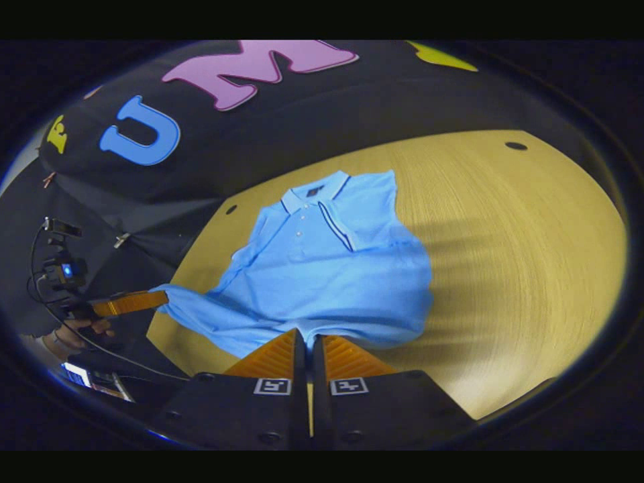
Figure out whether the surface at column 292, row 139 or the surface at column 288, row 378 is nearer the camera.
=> The surface at column 288, row 378 is nearer the lens.
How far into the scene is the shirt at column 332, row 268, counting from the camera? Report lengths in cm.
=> That's 28.3 centimetres.
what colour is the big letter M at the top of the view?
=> The letter M is pink.
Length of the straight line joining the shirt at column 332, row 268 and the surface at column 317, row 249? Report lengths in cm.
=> About 5.7 centimetres.
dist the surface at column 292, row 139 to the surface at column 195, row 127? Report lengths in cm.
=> Looks like 28.4 centimetres.
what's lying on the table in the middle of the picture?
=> It's a short-sleeved polo shirt.
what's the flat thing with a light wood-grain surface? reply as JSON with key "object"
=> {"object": "table"}
